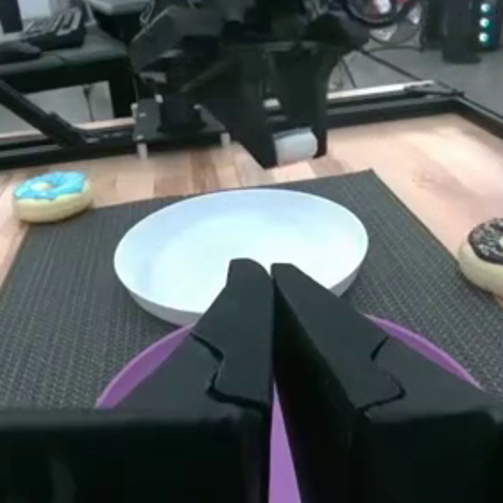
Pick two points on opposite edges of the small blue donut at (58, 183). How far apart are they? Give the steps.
Real size ≈ 7.0 cm
Edge pixels: (20, 186), (85, 186)
Size in pixels = 85 − 20 = 65 px
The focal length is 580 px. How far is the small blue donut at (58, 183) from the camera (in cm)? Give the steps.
Depth = focal length × real size ÷ size in pixels = 580 × 7.0 ÷ 65 = 62.5 cm
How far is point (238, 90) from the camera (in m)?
0.360
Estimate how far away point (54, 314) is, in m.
0.431
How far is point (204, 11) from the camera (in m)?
0.332
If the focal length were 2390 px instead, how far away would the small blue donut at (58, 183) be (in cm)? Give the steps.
Depth = focal length × real size ÷ size in pixels = 2390 × 7.0 ÷ 65 = 257.4 cm
